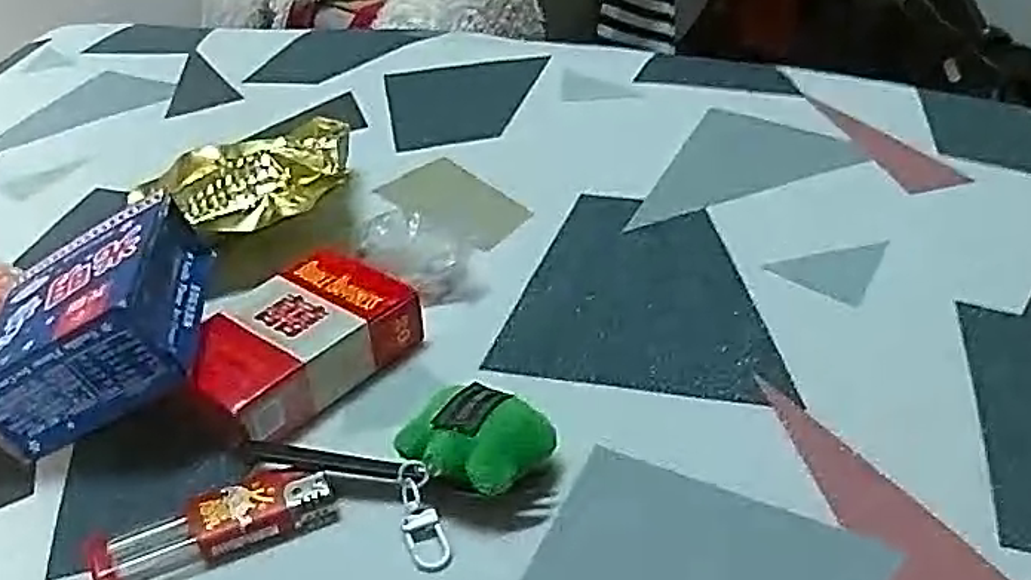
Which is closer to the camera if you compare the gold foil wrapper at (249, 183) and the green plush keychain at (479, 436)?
green plush keychain
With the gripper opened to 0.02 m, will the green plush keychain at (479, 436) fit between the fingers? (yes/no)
no
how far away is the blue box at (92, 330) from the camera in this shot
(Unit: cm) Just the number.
27.1
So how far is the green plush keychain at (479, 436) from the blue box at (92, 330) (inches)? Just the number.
5.2
